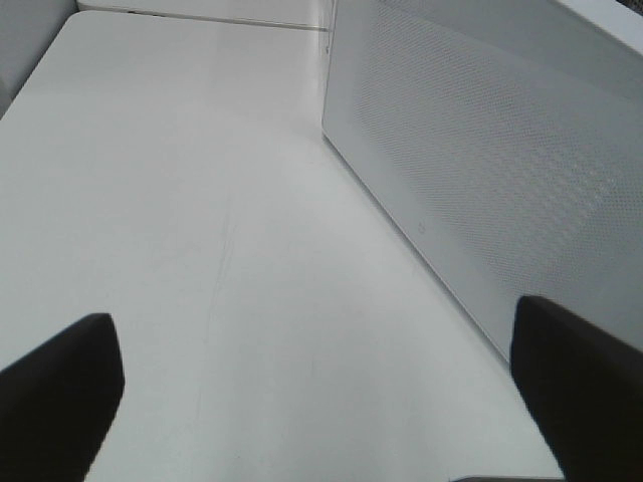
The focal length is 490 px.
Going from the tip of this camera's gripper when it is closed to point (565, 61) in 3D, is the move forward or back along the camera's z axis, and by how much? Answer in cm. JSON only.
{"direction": "forward", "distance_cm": 14.4}

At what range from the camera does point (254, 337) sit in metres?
0.39

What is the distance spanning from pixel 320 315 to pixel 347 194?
5.57 inches

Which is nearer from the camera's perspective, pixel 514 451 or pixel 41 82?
pixel 514 451

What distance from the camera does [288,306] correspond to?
41.2cm

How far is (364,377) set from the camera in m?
0.38

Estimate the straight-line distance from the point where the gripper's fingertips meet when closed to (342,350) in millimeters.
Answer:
279

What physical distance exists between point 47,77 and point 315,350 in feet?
1.48

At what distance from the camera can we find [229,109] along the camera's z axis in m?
0.57

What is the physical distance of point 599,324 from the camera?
0.981ft

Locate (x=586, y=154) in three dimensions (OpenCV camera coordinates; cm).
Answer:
(14.5, -3.5, 27.1)

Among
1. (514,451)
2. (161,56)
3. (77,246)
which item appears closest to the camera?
(514,451)

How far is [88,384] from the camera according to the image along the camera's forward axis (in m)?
0.10

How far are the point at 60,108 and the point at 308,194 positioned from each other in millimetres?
292

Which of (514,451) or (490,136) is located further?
(514,451)

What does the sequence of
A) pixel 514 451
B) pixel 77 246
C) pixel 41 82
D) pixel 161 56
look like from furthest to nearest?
pixel 161 56 → pixel 41 82 → pixel 77 246 → pixel 514 451

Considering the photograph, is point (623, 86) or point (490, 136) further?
point (490, 136)

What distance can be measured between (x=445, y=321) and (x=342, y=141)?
0.21m

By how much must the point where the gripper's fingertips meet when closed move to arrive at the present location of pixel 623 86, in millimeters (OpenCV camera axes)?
(147, -96, 121)

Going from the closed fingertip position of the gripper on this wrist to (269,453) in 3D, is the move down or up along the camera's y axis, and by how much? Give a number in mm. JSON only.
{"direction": "down", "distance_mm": 127}

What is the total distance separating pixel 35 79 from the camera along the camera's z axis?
1.883 feet

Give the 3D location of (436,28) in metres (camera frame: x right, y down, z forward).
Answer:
(0.080, -0.130, 0.341)

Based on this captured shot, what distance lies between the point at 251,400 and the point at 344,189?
0.23 metres

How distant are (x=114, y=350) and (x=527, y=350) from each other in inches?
3.79

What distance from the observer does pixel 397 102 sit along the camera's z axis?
0.41 metres

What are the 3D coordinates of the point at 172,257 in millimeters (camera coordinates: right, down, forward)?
(-128, 34, 433)

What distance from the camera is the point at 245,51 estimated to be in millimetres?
650
